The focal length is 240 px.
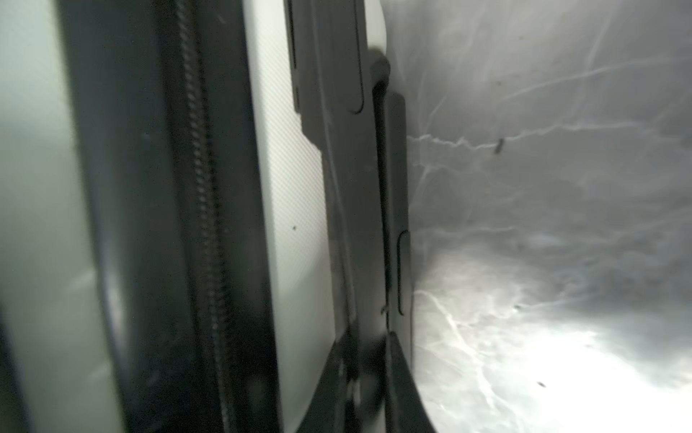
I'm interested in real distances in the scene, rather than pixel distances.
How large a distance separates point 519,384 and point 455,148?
0.345 feet

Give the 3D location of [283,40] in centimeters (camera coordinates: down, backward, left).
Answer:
(-4.6, -7.0, 2.2)

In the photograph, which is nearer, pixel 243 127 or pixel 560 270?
pixel 243 127

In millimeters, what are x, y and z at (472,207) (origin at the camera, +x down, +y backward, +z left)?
(-1, -114, -52)

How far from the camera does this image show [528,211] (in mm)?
98

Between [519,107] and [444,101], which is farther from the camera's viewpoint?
[444,101]

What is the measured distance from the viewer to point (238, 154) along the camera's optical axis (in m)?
0.069

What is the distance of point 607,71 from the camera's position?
77mm

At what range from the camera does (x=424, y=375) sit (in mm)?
148

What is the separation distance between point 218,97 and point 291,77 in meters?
0.020

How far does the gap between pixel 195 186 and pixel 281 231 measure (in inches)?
1.08

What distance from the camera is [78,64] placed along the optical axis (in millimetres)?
48

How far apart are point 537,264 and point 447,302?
0.048 meters

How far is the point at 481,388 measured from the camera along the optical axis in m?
0.123

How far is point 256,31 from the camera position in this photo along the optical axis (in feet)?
0.220

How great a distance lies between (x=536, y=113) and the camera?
0.092 m

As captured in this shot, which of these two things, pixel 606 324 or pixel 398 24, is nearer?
pixel 606 324

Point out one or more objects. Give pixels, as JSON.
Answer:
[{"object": "black handle", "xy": [352, 188]}]
